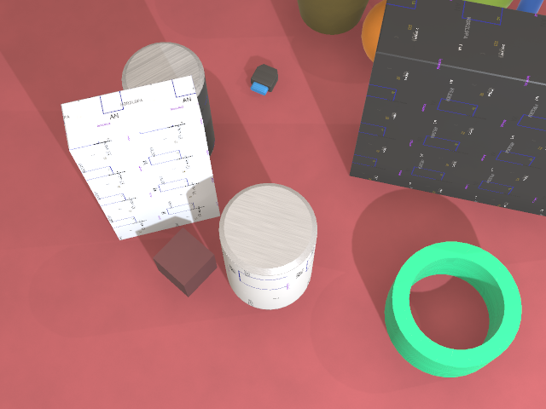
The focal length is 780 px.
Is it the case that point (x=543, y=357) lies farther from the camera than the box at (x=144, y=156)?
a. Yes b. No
a
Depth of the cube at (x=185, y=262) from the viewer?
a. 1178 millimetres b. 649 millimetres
b
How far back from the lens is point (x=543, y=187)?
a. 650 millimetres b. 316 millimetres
a
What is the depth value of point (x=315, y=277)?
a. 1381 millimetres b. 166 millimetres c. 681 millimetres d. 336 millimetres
c
